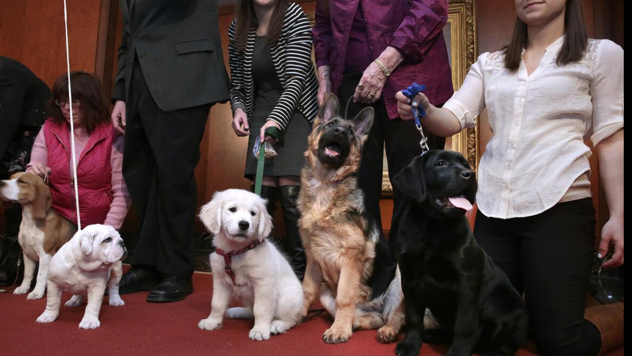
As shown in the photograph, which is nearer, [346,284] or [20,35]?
[346,284]

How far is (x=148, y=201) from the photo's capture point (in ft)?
9.87

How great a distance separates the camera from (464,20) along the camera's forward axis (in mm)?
5662

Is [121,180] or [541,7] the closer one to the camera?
[541,7]

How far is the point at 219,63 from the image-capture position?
9.38 feet

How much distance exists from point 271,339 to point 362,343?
1.27 ft

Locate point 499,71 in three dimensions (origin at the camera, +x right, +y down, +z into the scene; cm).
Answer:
(82, -48, 218)

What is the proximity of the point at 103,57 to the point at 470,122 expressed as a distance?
200 inches

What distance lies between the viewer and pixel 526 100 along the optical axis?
2049 mm

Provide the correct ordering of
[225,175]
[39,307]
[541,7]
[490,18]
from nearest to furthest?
[541,7], [39,307], [490,18], [225,175]

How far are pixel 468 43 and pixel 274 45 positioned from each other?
11.6 feet

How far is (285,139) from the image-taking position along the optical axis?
9.34 feet

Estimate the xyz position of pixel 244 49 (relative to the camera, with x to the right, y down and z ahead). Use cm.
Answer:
(-44, -79, 294)

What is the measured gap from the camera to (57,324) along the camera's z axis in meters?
2.10

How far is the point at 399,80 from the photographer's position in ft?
7.96

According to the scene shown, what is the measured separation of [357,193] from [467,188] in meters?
0.71

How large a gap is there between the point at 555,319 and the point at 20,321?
7.53ft

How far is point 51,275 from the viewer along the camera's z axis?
215cm

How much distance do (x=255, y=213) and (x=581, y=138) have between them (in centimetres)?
141

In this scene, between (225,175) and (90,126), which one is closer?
(90,126)

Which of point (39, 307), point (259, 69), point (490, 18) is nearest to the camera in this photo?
point (39, 307)

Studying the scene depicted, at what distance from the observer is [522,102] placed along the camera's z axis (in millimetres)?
2054

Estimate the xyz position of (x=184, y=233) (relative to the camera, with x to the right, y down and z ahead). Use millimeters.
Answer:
(-778, 328, 2808)
